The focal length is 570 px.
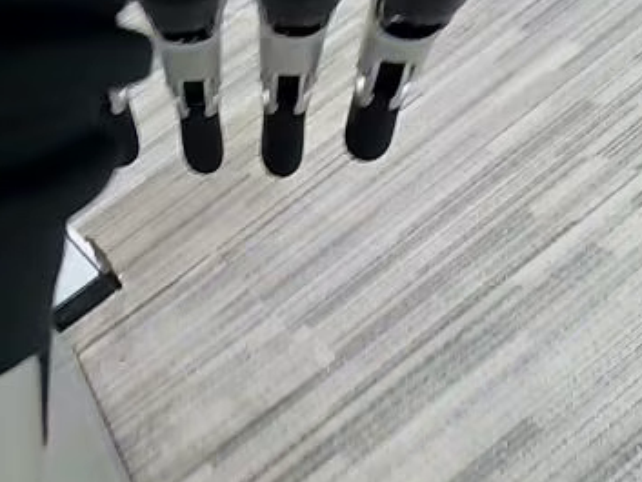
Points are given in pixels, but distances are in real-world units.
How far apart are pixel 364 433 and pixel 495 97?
573 mm

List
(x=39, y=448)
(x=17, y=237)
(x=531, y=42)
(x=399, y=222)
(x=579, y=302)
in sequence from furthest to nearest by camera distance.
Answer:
(x=531, y=42)
(x=399, y=222)
(x=579, y=302)
(x=39, y=448)
(x=17, y=237)

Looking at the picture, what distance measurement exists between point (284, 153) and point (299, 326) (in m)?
0.60

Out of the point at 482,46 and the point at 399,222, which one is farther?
the point at 482,46

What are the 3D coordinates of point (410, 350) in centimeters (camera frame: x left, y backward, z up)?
(-10.1, -67.4, -12.7)

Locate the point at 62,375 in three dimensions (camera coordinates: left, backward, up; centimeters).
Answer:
(33.0, -68.8, -17.2)

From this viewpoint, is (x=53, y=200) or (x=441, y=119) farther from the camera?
(x=441, y=119)

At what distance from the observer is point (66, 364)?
730 mm

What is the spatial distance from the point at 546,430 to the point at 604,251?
0.23 m

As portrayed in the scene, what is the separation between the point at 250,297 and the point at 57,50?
2.446 ft

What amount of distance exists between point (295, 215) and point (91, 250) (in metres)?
0.34

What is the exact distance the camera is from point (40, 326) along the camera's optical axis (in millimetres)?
80

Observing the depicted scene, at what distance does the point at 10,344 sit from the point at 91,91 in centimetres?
4.1

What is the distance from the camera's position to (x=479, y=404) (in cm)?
61.2

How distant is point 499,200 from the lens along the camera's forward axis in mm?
801

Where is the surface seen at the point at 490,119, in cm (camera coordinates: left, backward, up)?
(-24.1, -91.4, 17.4)

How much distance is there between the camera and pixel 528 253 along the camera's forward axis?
731mm

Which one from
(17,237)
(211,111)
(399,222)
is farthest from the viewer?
(399,222)

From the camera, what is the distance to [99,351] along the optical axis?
78.8cm

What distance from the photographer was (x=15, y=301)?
70mm

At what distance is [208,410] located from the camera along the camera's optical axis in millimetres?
678

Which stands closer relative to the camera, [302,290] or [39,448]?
[39,448]

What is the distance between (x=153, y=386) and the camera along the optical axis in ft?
2.37
